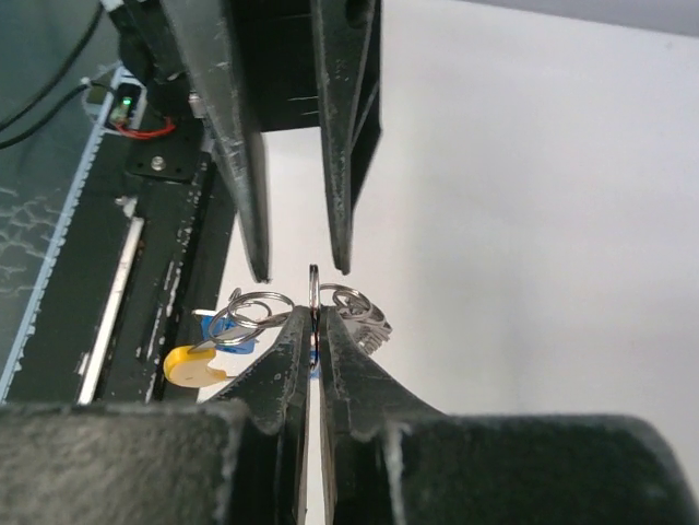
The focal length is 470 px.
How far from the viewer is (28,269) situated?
0.420 m

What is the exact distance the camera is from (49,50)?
1.690 ft

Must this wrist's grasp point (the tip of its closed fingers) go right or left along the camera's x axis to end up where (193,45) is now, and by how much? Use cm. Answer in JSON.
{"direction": "left", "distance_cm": 3.7}

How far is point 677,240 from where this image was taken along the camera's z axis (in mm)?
535

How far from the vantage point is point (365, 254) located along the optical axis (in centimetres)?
47.8

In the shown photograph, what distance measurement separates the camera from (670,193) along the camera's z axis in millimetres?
559

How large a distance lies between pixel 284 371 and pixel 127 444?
61mm

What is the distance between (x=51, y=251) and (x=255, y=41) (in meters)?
0.366

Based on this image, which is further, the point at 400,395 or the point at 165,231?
the point at 165,231

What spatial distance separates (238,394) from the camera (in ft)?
0.261

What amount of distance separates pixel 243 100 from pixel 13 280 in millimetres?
389

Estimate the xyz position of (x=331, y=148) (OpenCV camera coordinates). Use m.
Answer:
(-0.006, -0.036, 0.148)

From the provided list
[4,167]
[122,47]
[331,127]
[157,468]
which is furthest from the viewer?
[4,167]

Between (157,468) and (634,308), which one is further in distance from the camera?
(634,308)

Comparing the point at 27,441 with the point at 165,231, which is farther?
the point at 165,231

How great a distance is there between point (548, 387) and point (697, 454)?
144 millimetres

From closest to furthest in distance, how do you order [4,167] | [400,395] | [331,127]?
[400,395], [331,127], [4,167]

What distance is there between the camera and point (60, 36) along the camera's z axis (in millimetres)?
525

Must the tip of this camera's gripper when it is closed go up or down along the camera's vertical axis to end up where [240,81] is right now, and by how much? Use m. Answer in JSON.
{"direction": "up", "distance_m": 0.076}

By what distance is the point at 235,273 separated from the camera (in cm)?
45.4

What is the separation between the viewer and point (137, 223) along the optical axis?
17.82 inches

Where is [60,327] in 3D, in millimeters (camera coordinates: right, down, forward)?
(-260, 58, 405)

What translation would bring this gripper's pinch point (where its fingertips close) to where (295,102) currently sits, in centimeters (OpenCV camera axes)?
(-1.2, -8.4, 4.7)

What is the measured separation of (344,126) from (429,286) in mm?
343

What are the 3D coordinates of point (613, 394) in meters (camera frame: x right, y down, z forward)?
(0.249, 0.125, 0.458)

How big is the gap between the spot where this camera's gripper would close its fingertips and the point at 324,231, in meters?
0.336

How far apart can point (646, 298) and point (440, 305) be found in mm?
220
